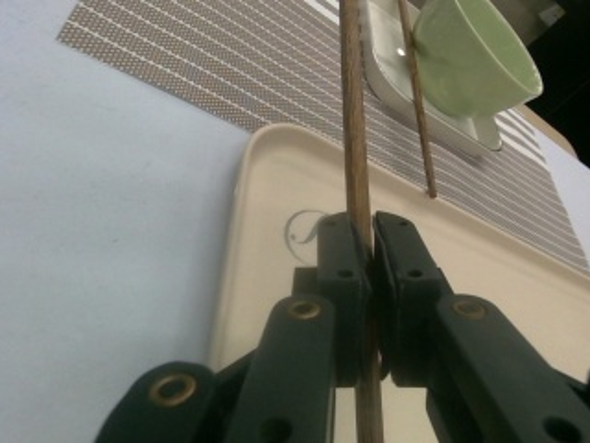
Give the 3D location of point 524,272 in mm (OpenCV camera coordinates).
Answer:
(174, 38, 290)

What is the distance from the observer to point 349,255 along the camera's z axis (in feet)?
0.272

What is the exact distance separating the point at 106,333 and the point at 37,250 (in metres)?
0.033

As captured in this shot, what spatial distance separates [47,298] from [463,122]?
33.8cm

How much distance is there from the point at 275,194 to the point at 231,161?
0.082 ft

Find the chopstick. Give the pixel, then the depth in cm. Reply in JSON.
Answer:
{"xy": [356, 139], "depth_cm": 11.9}

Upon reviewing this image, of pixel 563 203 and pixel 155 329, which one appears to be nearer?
pixel 155 329

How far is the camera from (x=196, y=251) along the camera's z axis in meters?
0.154

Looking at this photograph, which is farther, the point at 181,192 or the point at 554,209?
the point at 554,209

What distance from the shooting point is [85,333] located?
0.406 ft

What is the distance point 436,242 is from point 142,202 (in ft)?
0.560

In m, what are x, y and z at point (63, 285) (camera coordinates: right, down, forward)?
(-0.070, 0.019, 0.127)

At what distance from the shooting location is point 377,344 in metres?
0.085

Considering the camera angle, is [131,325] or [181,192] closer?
[131,325]

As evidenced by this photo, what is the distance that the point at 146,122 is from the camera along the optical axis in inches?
6.75

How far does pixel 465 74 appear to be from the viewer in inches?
11.23

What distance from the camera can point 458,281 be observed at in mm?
237

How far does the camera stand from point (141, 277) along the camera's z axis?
0.457ft
